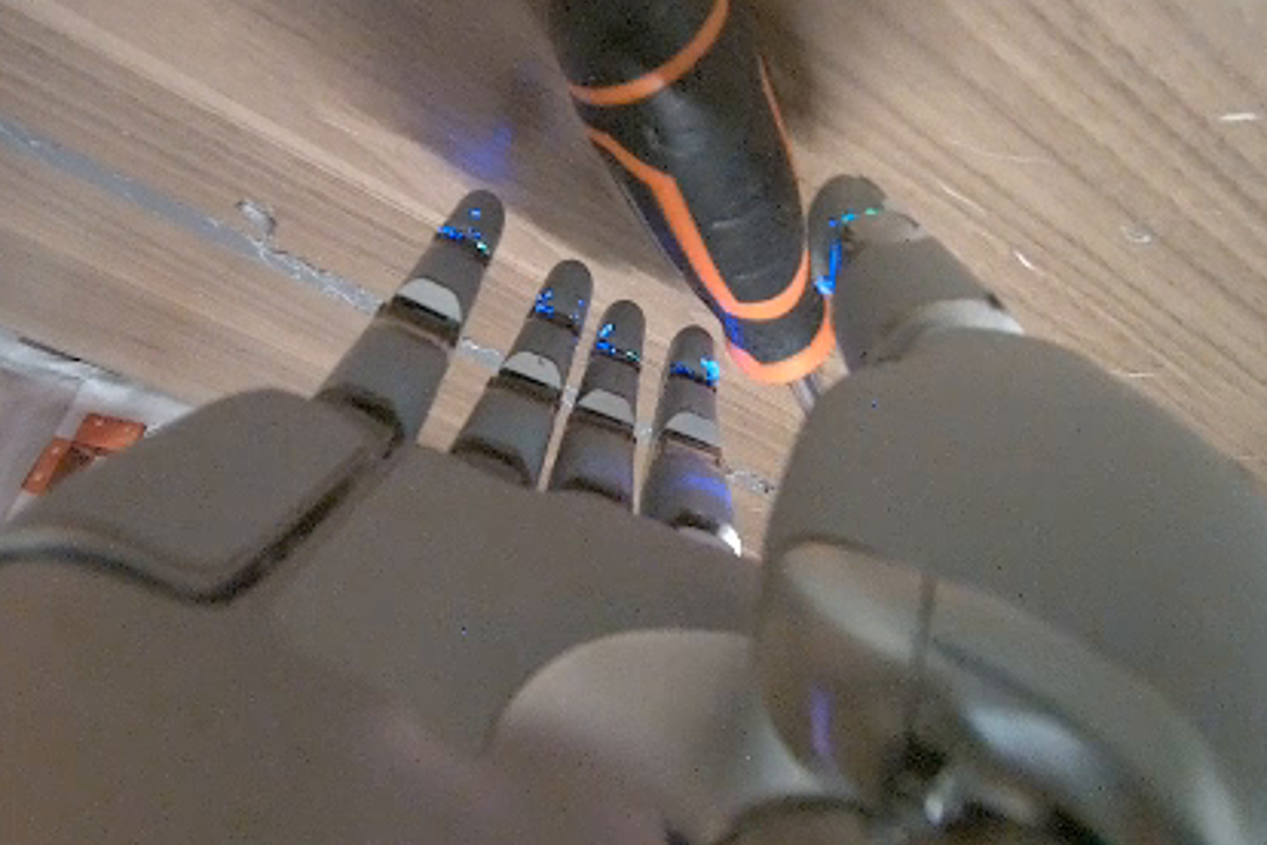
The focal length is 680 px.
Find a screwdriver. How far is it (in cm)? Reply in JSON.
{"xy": [659, 56], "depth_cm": 11.6}
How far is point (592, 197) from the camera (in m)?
0.199
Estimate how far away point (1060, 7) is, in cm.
12.6
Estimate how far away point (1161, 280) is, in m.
0.176
